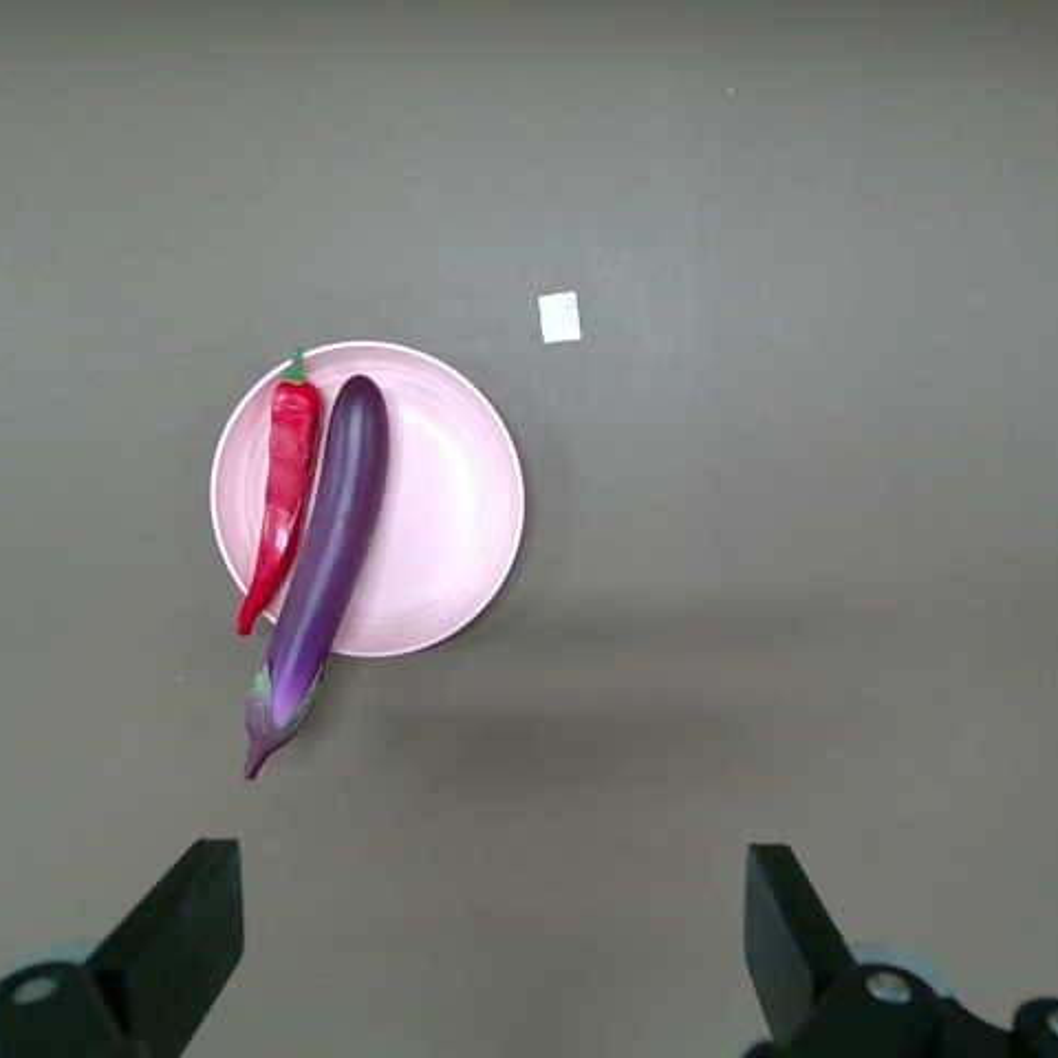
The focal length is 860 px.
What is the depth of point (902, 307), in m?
0.533
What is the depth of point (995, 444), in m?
0.541
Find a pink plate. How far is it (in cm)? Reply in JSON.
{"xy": [444, 545], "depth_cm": 55.4}
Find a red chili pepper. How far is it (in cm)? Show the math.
Location: (296, 397)
Opposite edges: (266, 606), (303, 373)
Span in the image = √((303 - 266)² + (606 - 373)²) = 236 px
True span ≈ 14.6 cm
Depth = focal length × true span / span in the image = 860 × 14.6 / 236 = 53.2 cm
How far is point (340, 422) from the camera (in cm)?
50.4
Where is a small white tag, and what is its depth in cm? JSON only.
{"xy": [556, 307], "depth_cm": 54.0}
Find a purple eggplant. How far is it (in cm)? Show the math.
Location: (355, 446)
Opposite edges: (270, 755), (376, 387)
Span in the image = √((376 - 270)² + (755 - 387)²) = 383 px
True span ≈ 23.1 cm
Depth = focal length × true span / span in the image = 860 × 23.1 / 383 = 51.9 cm
